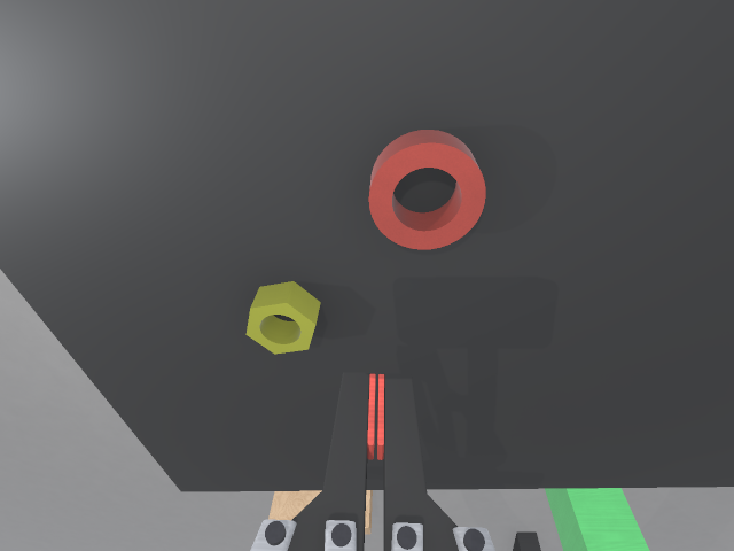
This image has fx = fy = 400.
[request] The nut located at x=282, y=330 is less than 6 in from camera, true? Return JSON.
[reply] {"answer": false}
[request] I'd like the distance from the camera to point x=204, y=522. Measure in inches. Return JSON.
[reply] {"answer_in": 82.0}
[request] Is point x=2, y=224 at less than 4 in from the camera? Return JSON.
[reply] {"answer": false}
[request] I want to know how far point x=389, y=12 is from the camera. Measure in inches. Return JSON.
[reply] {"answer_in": 6.2}
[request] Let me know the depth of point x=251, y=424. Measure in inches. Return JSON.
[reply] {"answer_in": 13.1}
